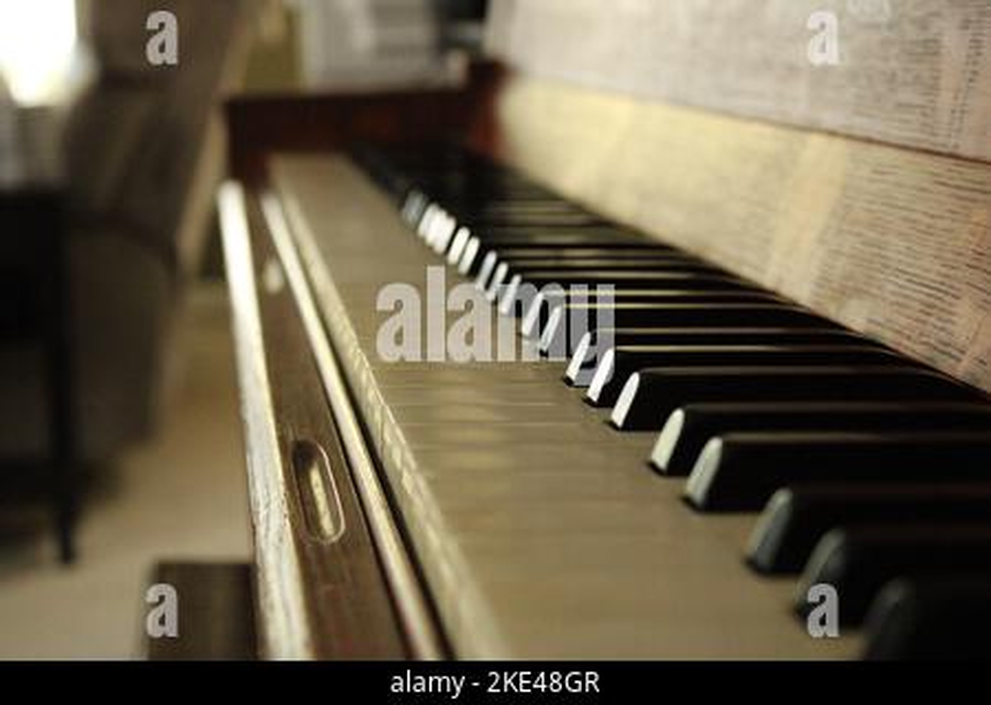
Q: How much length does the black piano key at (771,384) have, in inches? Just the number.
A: 3.5
